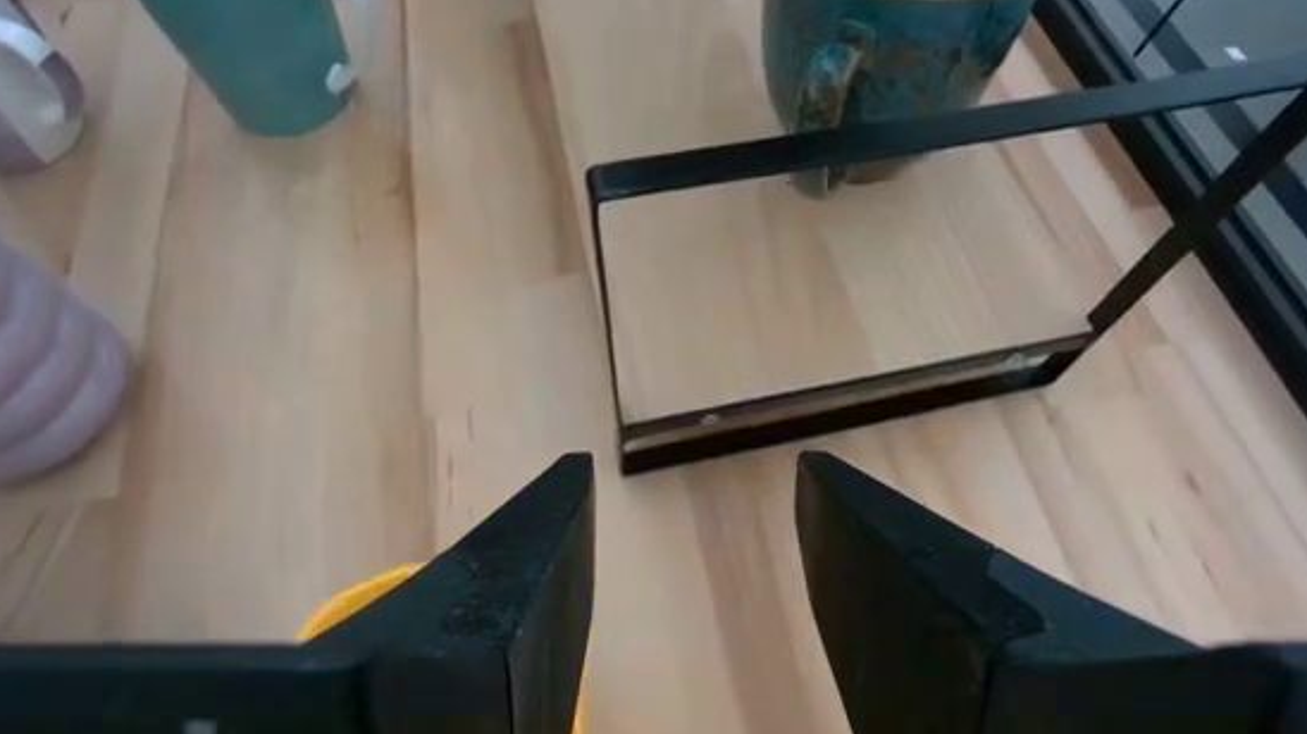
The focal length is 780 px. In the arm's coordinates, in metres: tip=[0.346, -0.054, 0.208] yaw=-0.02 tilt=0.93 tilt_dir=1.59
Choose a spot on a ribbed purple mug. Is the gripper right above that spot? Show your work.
Ribbed purple mug: at (3, 368)
Spot straight below the gripper: (685, 711)
Gap right in the picture ≈ -0.261 m
Gap up in the picture ≈ 0.110 m
Picture right, in the arm's axes = (cos(yaw), sin(yaw)) = (cos(-0.02), sin(-0.02)) = (1.000, -0.020)
Picture up, in the arm's axes = (-sin(yaw), cos(yaw)) = (0.020, 1.000)
Move = gap right × picture right + gap up × picture up = -0.261 × (1.000, -0.020) + 0.110 × (0.020, 1.000) = (-0.259, 0.115) m
New position = tip + move = (0.346, -0.054) + (-0.259, 0.115) = (0.087, 0.061) m
Distance to move = √((-0.259)² + 0.115²) = 0.283 m
Lined up (within 0.02 m)? 0.283 ≥ 0.02, so no
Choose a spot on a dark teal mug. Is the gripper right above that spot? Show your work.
Dark teal mug: at (948, 13)
Spot straight below the gripper: (685, 711)
Gap right in the picture ≈ 0.089 m
Gap up in the picture ≈ 0.185 m
Picture right, in the arm's axes = (cos(yaw), sin(yaw)) = (cos(-0.02), sin(-0.02)) = (1.000, -0.020)
Picture up, in the arm's axes = (-sin(yaw), cos(yaw)) = (0.020, 1.000)
Move = gap right × picture right + gap up × picture up = 0.089 × (1.000, -0.020) + 0.185 × (0.020, 1.000) = (0.093, 0.183) m
New position = tip + move = (0.346, -0.054) + (0.093, 0.183) = (0.439, 0.129) m
Distance to move = √(0.093² + 0.183²) = 0.205 m
Lined up (within 0.02 m)? 0.205 ≥ 0.02, so no
